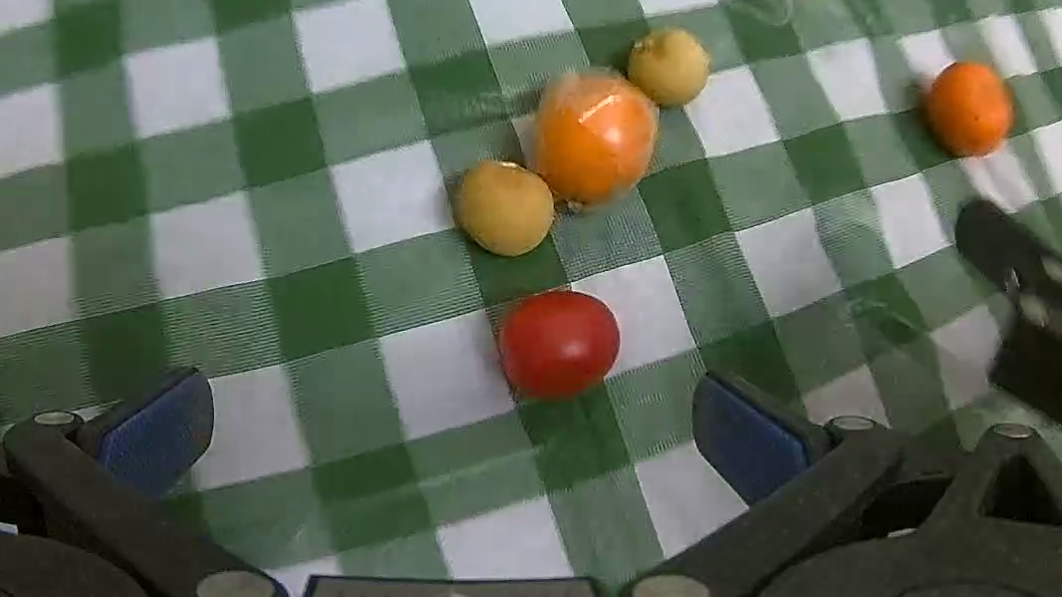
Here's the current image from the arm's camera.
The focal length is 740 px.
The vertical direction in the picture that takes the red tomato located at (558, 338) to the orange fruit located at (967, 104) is up.
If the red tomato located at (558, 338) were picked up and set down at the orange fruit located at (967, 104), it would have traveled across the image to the right.
